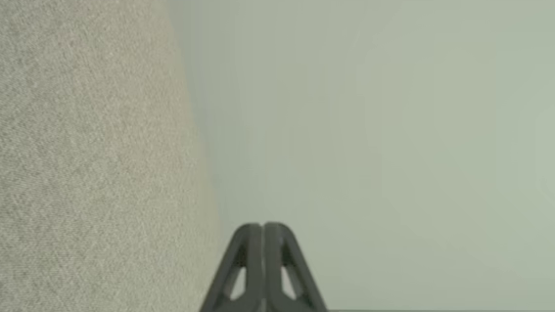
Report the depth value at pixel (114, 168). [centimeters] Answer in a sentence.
In this image, the depth of pixel (114, 168) is roughly 24.6 centimeters.
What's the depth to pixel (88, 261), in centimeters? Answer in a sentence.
From where the picture was taken, pixel (88, 261) is about 21.5 centimeters away.
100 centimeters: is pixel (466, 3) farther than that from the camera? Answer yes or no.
No
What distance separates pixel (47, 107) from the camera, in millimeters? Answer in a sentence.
The distance between the lens and pixel (47, 107) is 194 millimeters.
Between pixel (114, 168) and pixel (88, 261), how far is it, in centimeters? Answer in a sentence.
From pixel (88, 261) to pixel (114, 168) it is 5.3 centimeters.
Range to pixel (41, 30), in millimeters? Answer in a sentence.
From where the picture was taken, pixel (41, 30) is about 195 millimeters away.
